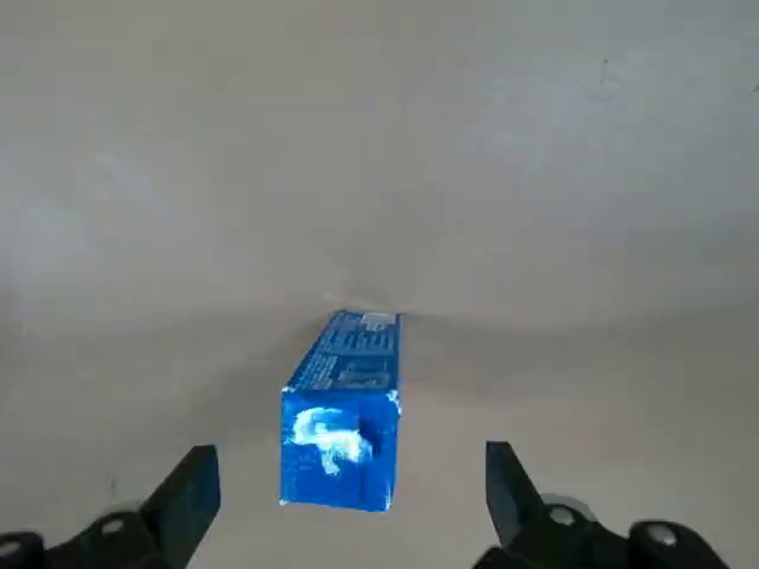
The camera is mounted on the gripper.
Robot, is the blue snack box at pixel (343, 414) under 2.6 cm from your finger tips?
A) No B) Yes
A
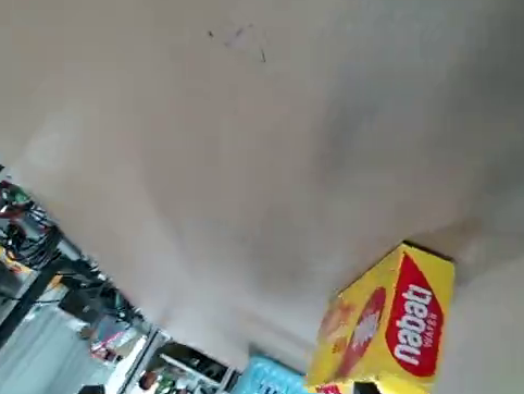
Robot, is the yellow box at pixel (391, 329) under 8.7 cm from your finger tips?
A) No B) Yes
A
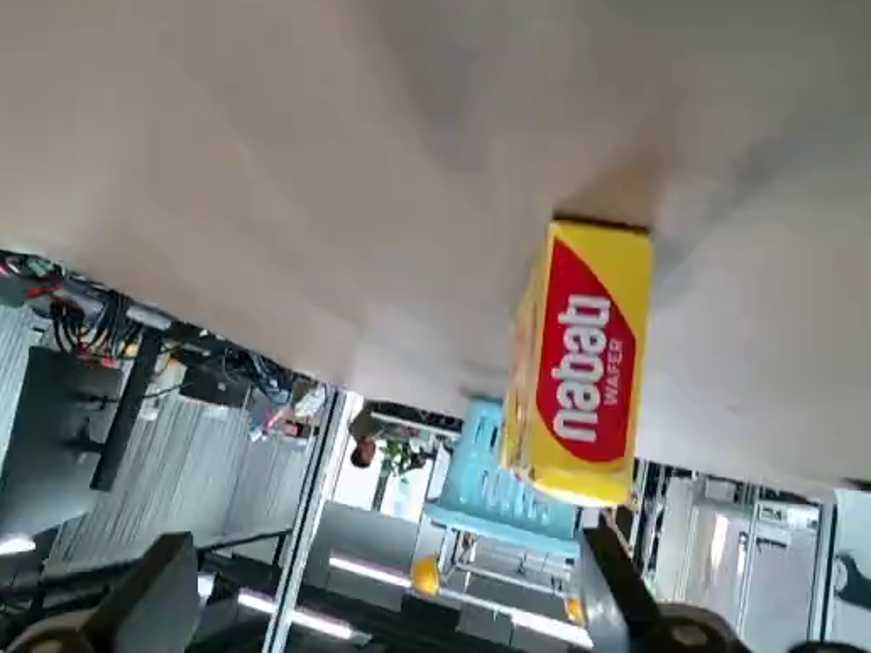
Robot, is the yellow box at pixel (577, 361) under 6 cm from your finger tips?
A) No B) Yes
A
